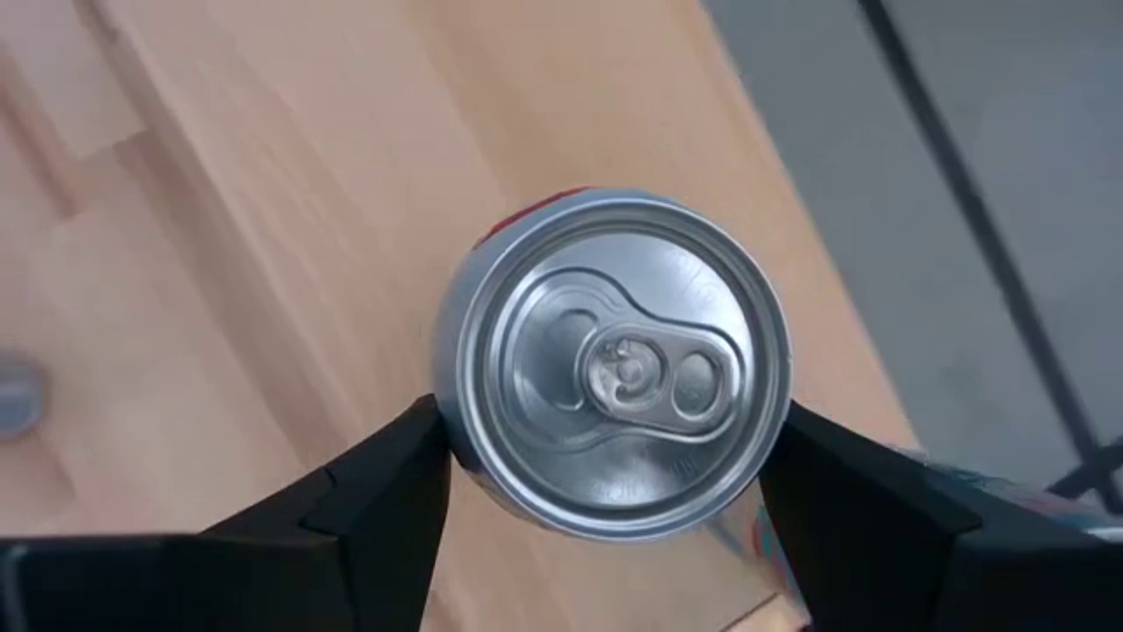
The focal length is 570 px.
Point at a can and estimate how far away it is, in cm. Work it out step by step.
Position in the image: (615, 348)
Edge pixels: (612, 190), (612, 539)
Span in the image = 539 - 190 = 349 px
Actual span ≈ 5.5 cm
Distance = focal length × actual span / span in the image = 570 × 5.5 / 349 = 9.0 cm
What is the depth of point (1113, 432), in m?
1.443
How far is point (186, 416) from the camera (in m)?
0.330
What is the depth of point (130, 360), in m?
0.326
